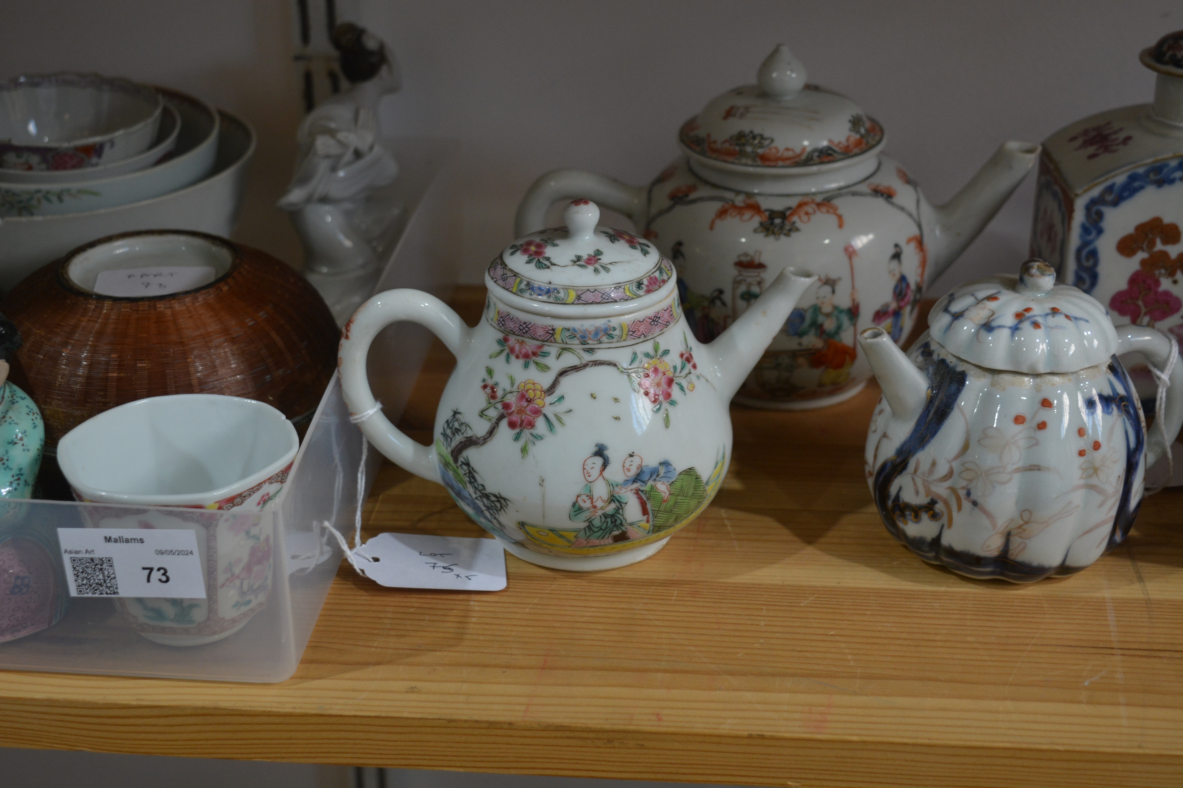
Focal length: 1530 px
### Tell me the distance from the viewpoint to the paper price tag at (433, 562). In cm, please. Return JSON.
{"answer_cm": 59.7}

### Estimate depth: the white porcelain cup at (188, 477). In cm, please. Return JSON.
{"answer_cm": 58.6}

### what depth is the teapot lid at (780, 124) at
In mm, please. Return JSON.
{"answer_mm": 627}

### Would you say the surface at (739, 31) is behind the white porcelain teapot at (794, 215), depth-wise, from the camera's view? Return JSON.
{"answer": true}

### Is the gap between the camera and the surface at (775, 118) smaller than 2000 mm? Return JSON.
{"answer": true}

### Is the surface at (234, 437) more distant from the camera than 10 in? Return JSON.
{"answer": true}

